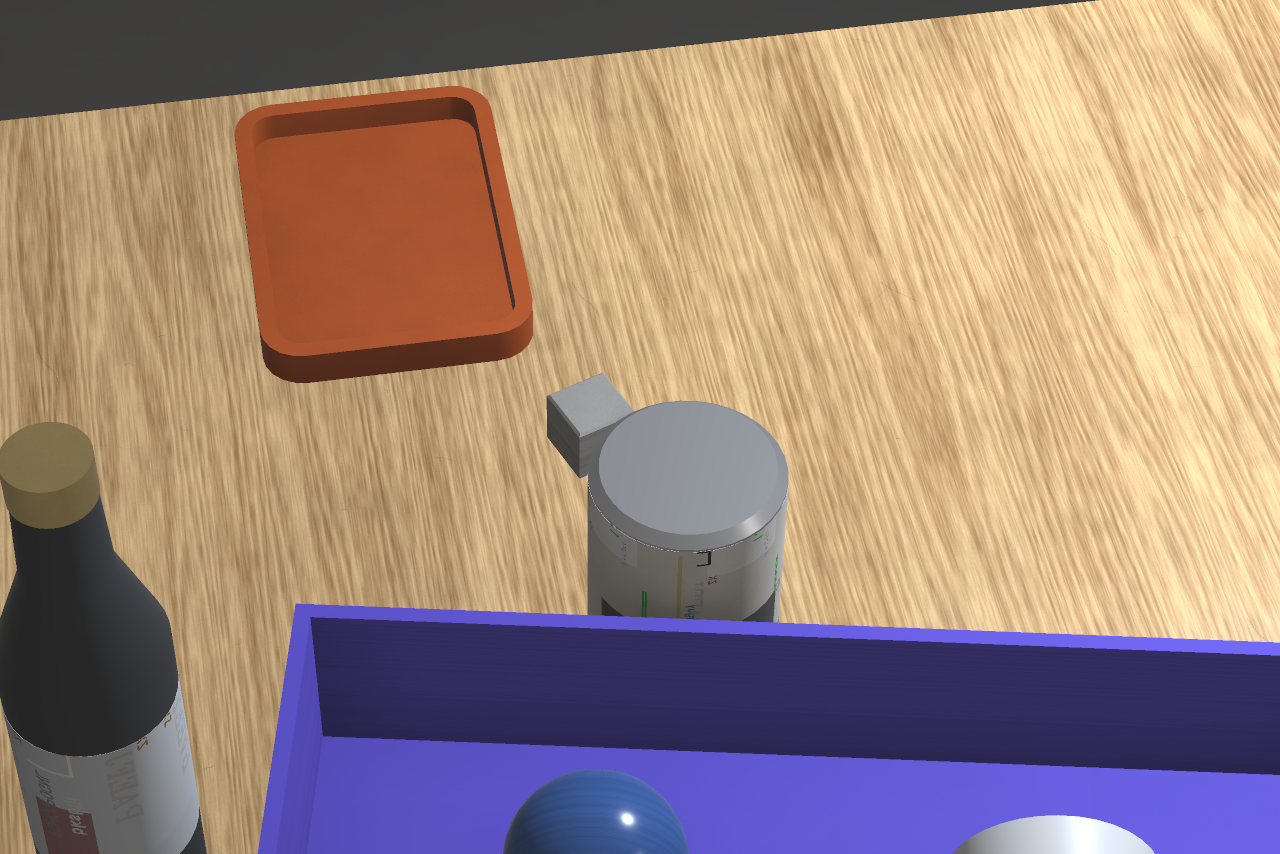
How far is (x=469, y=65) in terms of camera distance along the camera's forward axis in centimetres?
264.2

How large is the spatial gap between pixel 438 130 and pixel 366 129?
0.109ft

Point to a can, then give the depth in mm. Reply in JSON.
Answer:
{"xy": [686, 516], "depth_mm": 1092}

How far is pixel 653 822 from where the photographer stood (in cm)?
105.7

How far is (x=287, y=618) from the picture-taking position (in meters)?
1.199

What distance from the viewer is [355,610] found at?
110.4cm

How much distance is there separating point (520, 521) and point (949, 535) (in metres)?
0.175

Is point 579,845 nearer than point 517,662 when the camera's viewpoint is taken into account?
Yes

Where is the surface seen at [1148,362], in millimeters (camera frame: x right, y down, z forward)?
(219, -28, 1302)

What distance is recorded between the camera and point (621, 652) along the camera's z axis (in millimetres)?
1110

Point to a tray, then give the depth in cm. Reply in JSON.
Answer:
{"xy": [381, 235], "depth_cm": 134.4}

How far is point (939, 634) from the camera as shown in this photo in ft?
3.610

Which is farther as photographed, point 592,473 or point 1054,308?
point 1054,308

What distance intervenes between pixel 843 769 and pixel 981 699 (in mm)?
63

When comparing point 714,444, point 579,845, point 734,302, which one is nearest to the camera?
point 579,845

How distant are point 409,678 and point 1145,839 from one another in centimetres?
28.1

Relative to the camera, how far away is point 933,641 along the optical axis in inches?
43.23

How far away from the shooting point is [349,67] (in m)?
2.638

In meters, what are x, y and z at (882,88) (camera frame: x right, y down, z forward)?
(0.114, -0.159, 1.421)
